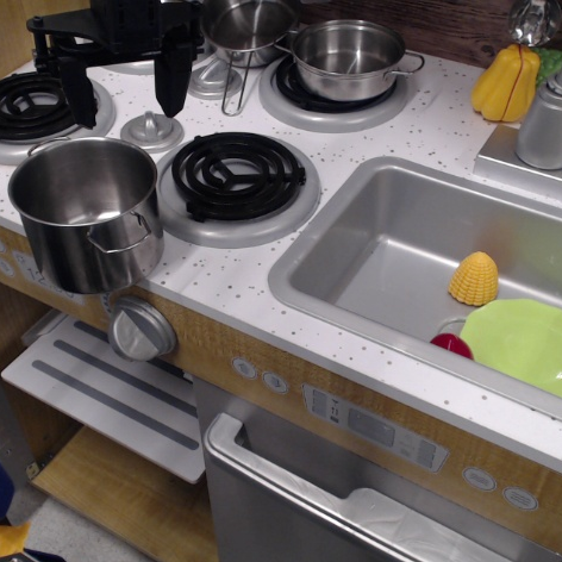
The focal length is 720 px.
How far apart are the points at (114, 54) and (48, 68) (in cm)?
3.9
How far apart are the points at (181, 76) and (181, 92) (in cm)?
1.1
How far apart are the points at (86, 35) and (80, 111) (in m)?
0.051
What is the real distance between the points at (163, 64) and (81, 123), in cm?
6.4
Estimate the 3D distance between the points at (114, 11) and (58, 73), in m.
0.061
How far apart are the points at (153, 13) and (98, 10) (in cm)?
3.6
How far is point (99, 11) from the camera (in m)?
0.399
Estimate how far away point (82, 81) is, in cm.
42.2
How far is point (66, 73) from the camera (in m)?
0.414
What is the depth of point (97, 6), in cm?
40.2
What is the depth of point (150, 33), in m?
0.396
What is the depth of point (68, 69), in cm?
41.3
